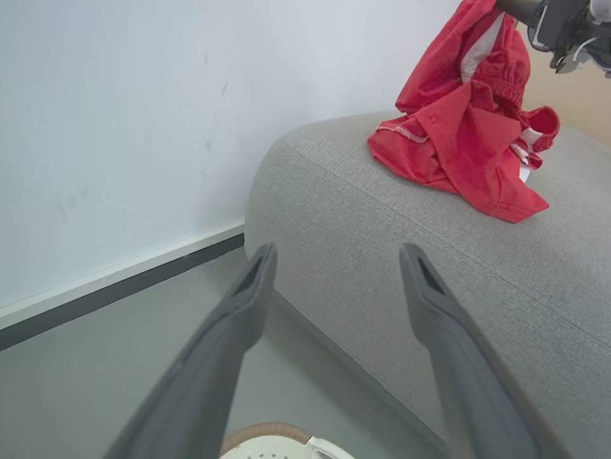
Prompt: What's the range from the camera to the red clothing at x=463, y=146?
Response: The red clothing at x=463, y=146 sits about 34.4 cm away.

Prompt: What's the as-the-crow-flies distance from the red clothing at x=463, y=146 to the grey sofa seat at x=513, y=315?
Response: I get 19.4 cm.

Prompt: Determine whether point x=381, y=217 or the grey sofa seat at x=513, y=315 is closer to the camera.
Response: The grey sofa seat at x=513, y=315 sits closer.

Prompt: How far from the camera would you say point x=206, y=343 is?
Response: Around 7.3 cm.

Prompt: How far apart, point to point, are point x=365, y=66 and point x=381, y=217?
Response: Around 50.8 cm.

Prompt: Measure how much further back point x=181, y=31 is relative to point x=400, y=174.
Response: Estimated 5.5 cm.

